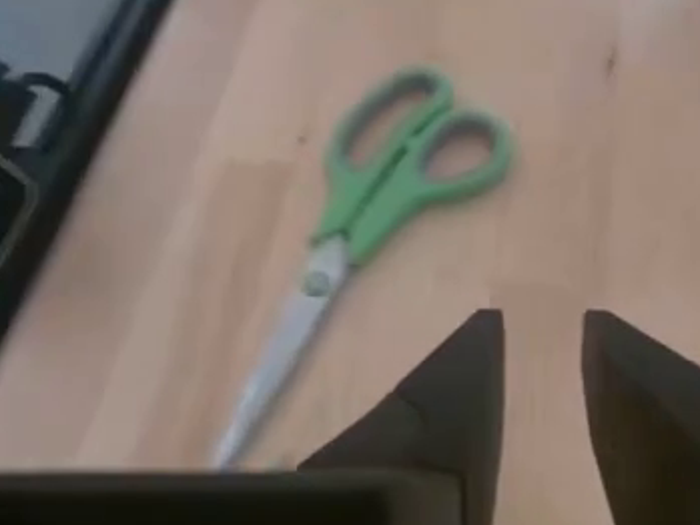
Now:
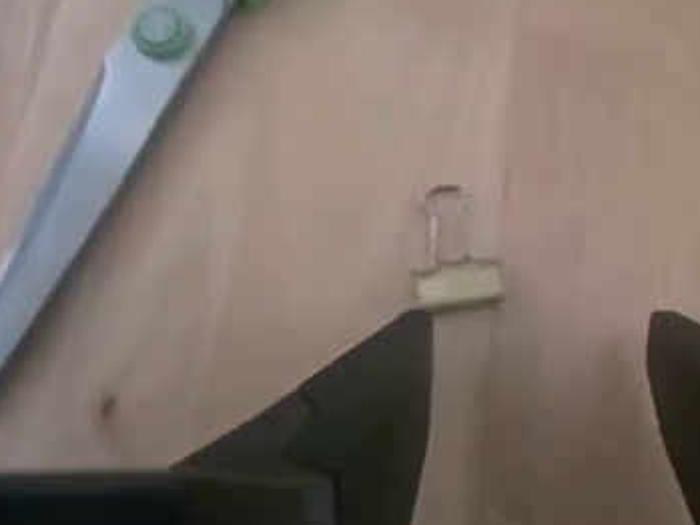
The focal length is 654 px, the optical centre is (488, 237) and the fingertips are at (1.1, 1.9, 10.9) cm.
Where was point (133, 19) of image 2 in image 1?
[298, 279]
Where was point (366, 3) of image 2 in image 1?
[414, 268]
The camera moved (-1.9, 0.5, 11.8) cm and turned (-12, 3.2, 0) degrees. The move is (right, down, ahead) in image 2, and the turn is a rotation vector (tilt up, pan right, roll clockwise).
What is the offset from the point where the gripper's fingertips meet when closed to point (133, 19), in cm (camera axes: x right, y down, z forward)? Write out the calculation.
Match in image 1: (298, 279)
Lens distortion: small
With the camera's turn undone = (298, 279) rotated by (12, -3.2, 0) degrees = (256, 141)
Disparity in x = 256 − 133 = 123 px
Pixels from centre = 256 − 488 = -232 px
Depth = (focal length × move right − pixels from centre × move ahead) ÷ disparity = (654 × (-1.9) − (-232) × 11.8) ÷ 123 = (-1242.6 − (-2737.6)) ÷ 123 = 1495 ÷ 123 = 12.2 cm
Right of the camera = (x − centre x) × depth ÷ focal length = (133 − 488) × 12.2 ÷ 654 = -6.6 cm
Down from the camera = (y − centre y) × depth ÷ focal length = (19 − 237) × 12.2 ÷ 654 = -4.1 cm
From the fingertips = (right, down, depth) − fingertips = (-6.6, -4.1, 12.2) − (1.1, 1.9, 10.9) = (-7.7, -6.0, 1.3) cm
Between the fingers? no
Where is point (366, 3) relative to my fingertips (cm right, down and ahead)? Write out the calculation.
Match in image 1: (414, 268)
Lens distortion: small
With the camera's turn undone = (414, 268) rotated by (12, -3.2, 0) degrees = (375, 130)
Disparity in y = 130 − 3 = 127 px
Pixels from centre = 130 − 237 = -107 px
Depth = (focal length × move down − pixels from centre × move ahead) ÷ disparity = (654 × 0.5 − (-107) × 11.8) ÷ 127 = (327 − (-1262.6)) ÷ 127 = 1589.6 ÷ 127 = 12.5 cm
Right of the camera = (x − centre x) × depth ÷ focal length = (366 − 488) × 12.5 ÷ 654 = -2.3 cm
Down from the camera = (y − centre y) × depth ÷ focal length = (3 − 237) × 12.5 ÷ 654 = -4.5 cm
From the fingertips = (right, down, depth) − fingertips = (-2.3, -4.5, 12.5) − (1.1, 1.9, 10.9) = (-3.4, -6.4, 1.6) cm
Between the fingers? no
